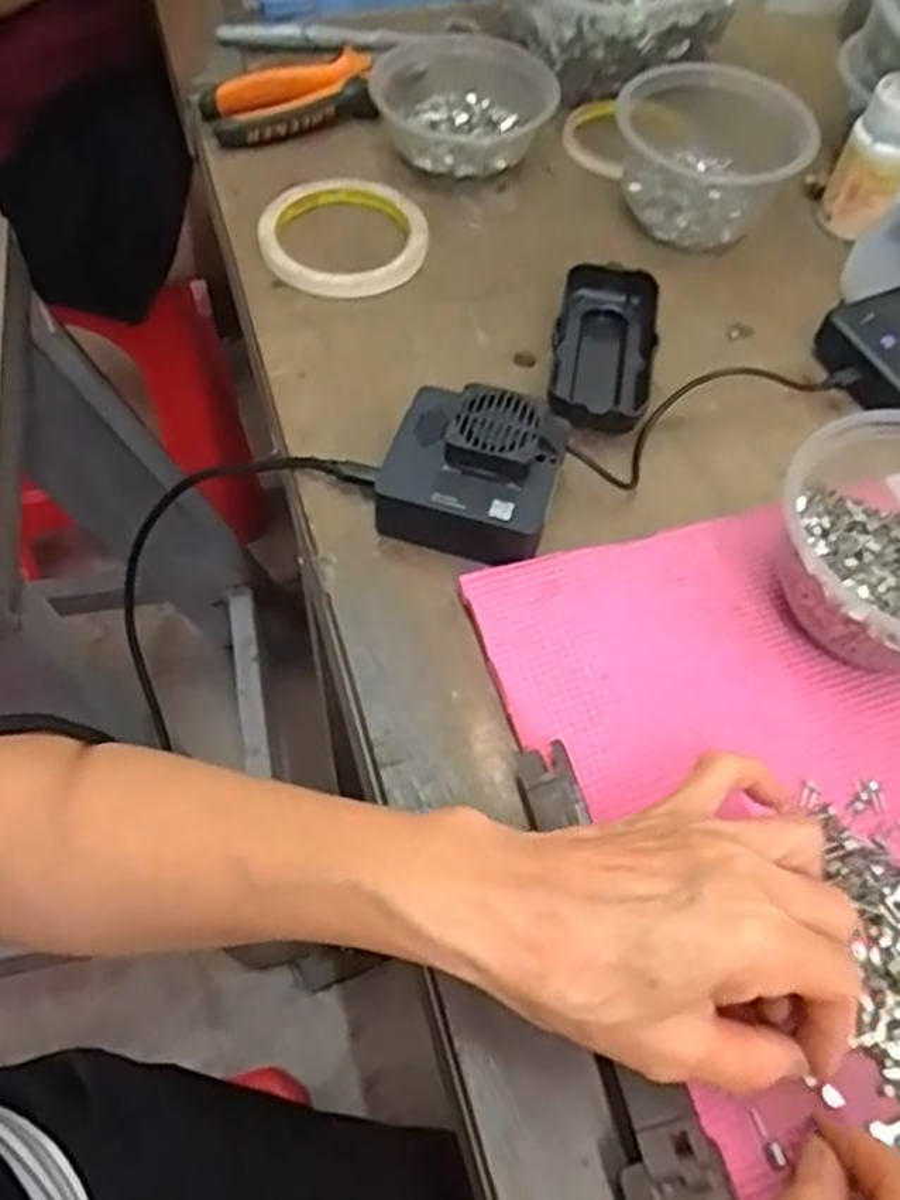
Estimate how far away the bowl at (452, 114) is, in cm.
58.3
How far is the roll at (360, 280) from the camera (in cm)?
53.6
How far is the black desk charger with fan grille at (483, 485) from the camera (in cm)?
42.6
